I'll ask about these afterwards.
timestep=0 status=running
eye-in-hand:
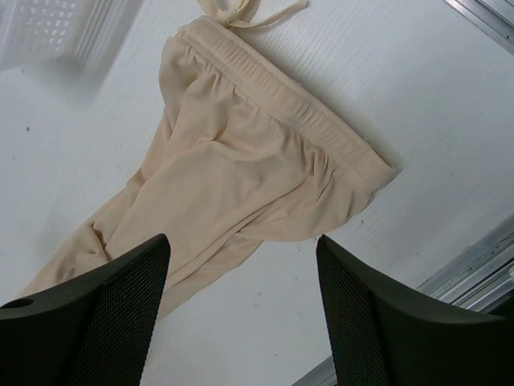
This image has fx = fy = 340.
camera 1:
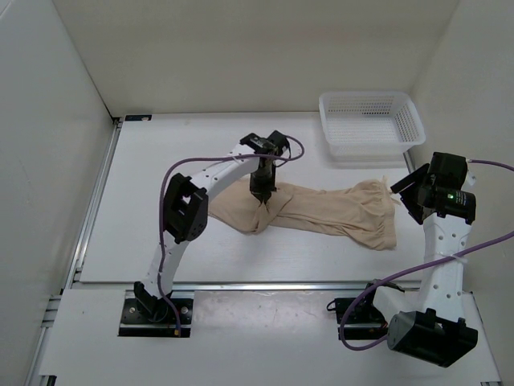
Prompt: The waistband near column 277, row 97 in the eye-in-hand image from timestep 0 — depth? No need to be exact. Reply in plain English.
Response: The waistband near column 277, row 97 in the eye-in-hand image from timestep 0 sits about 277 mm away.

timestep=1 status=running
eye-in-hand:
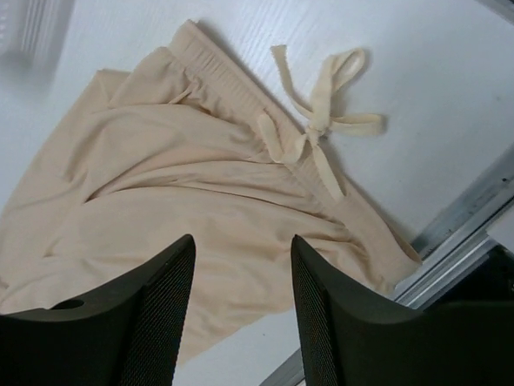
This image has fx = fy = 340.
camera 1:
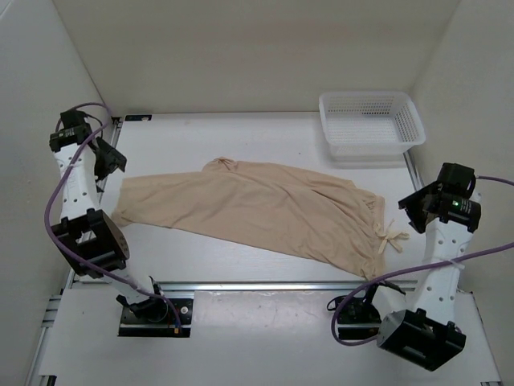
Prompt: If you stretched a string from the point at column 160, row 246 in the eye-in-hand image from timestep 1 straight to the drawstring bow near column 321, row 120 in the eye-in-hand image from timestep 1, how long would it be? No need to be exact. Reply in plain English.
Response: Roughly 241 mm in a straight line.

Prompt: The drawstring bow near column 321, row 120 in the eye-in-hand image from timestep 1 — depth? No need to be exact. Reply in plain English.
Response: I'd say 304 mm.

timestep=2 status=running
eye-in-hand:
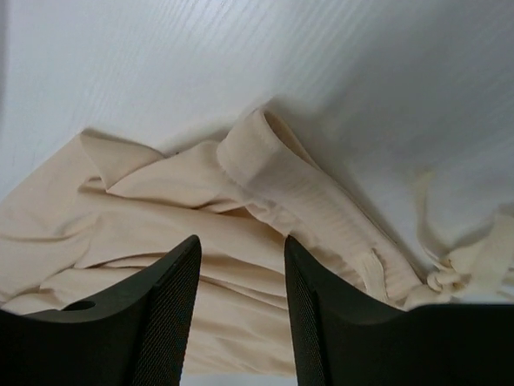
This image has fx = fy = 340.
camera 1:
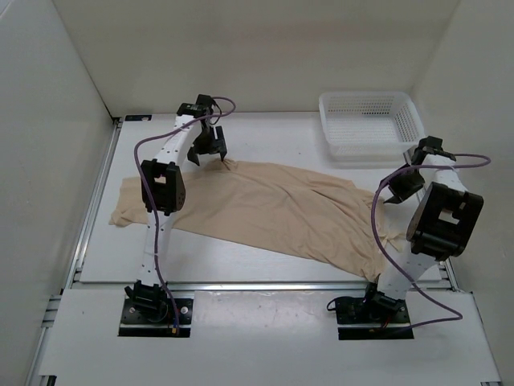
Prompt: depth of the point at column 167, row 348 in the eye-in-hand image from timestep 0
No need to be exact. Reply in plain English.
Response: It's roughly 466 mm from the lens.

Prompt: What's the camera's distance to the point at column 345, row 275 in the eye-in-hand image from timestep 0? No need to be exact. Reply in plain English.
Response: It's about 102 mm away.

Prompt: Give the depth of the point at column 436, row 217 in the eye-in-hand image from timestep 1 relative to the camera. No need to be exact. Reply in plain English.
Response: About 300 mm from the camera.

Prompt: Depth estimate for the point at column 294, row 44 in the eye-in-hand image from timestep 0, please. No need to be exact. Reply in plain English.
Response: Roughly 320 mm.

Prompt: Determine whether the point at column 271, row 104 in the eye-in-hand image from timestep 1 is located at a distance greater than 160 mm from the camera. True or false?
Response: True.

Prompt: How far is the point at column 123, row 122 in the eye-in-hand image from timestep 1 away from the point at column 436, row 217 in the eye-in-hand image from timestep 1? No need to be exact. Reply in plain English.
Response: That's roughly 325 mm.

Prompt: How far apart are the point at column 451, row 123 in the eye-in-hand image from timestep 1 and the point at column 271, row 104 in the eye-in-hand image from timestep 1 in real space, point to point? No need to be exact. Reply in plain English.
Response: That's roughly 150 mm.

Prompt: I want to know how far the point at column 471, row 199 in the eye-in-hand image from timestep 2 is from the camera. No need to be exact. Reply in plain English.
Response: It's 167 mm away.

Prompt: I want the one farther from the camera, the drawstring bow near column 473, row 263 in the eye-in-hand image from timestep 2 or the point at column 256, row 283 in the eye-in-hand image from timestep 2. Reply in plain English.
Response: The point at column 256, row 283 in the eye-in-hand image from timestep 2, by depth.

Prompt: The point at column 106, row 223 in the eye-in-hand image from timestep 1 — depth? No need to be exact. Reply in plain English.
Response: The camera is 421 mm from the point at column 106, row 223 in the eye-in-hand image from timestep 1.

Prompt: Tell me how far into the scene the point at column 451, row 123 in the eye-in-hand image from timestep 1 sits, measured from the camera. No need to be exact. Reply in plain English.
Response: That's 273 mm.

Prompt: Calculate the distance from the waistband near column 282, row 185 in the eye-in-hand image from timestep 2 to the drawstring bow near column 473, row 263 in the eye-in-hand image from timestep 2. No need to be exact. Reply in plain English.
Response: Best guess: 124 mm.

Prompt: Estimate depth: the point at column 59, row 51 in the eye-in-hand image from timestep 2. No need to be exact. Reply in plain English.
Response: It's about 178 mm away.

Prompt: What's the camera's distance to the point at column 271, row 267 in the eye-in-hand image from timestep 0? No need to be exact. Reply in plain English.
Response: That's 382 mm.

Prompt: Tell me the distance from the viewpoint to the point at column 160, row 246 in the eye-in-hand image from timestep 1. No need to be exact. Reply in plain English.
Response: Looks like 410 mm.

